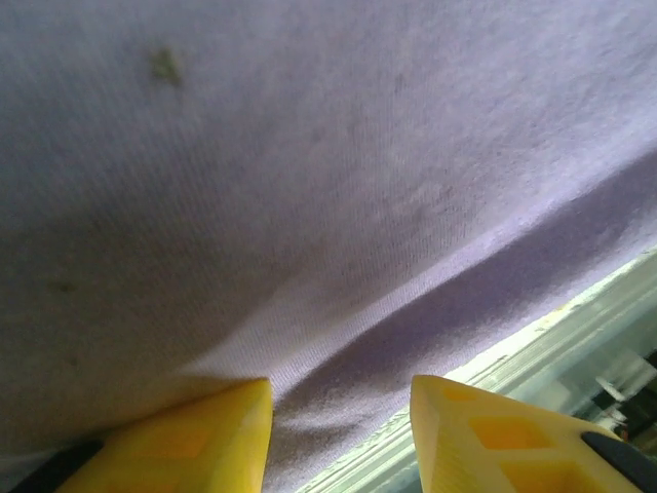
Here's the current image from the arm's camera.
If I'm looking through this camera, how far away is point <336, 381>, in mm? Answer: 98 mm.
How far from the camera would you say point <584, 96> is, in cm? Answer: 7.5 cm.
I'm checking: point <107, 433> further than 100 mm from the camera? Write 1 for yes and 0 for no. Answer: 0
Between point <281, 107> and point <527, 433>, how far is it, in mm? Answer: 66 mm.
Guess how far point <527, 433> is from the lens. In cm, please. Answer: 6.8 cm.
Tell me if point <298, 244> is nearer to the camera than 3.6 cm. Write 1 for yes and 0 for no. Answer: 0
